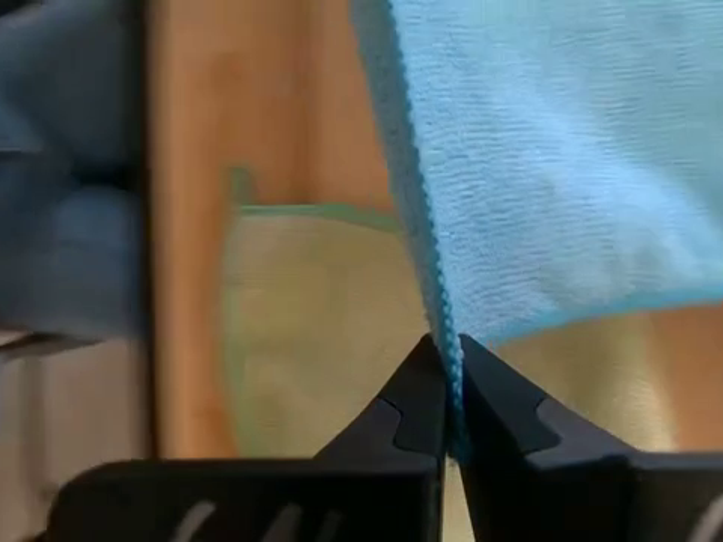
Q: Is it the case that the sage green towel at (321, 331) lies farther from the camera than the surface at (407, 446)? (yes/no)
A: Yes
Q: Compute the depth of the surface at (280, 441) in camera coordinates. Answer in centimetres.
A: About 23.0 centimetres.
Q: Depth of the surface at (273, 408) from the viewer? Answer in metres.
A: Maybe 0.230 metres.
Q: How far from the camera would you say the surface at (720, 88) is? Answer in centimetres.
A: Estimated at 14.7 centimetres.
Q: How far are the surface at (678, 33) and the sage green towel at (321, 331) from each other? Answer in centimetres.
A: I get 17.2 centimetres.
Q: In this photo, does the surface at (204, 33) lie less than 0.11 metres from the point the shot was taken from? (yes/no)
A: No
